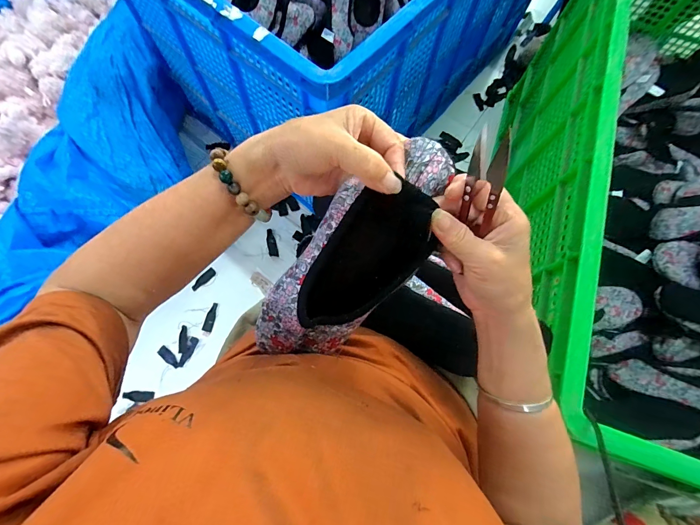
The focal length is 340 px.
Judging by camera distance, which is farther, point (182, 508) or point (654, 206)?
point (654, 206)

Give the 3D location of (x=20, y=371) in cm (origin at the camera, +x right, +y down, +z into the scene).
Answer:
(-19.2, 6.3, 19.9)

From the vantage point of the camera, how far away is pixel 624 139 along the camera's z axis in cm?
88.1

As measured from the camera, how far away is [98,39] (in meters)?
0.947

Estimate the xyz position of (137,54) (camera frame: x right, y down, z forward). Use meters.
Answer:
(-0.527, -0.514, 0.844)

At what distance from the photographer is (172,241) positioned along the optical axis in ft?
0.877

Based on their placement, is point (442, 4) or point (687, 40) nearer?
point (442, 4)

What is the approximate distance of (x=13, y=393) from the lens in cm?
18.6

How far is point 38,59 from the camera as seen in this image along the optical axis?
934mm

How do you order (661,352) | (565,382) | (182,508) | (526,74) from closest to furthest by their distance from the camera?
(182,508) < (565,382) < (661,352) < (526,74)

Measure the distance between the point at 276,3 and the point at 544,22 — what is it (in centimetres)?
101.8

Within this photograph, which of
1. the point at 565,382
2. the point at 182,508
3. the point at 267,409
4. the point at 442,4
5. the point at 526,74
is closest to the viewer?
the point at 182,508

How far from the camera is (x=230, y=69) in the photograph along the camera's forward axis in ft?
2.194

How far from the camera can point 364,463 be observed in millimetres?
218

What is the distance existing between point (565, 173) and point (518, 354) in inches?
16.26

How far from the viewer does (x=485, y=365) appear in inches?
11.59

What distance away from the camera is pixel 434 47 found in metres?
0.747

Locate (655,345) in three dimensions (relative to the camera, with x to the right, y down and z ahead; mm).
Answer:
(642, 175, 716)

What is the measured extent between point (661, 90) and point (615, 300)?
0.616 m

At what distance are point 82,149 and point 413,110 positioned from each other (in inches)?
33.63

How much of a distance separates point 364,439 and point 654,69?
1.234m

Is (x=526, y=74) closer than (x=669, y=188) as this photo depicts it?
No
